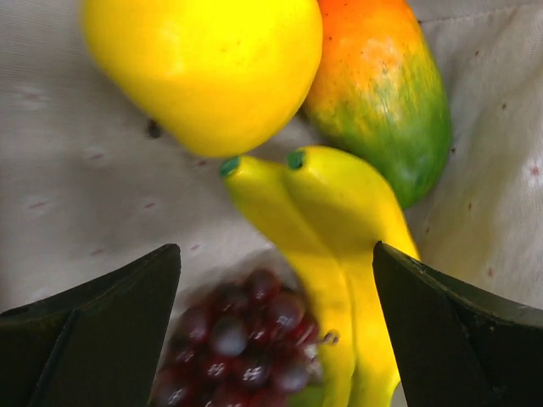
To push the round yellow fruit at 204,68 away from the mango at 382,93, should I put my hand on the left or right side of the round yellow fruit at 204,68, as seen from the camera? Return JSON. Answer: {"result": "right"}
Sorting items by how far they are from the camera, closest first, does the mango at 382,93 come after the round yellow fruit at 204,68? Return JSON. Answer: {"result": "yes"}
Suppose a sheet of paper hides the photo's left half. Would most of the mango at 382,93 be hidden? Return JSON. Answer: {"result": "no"}
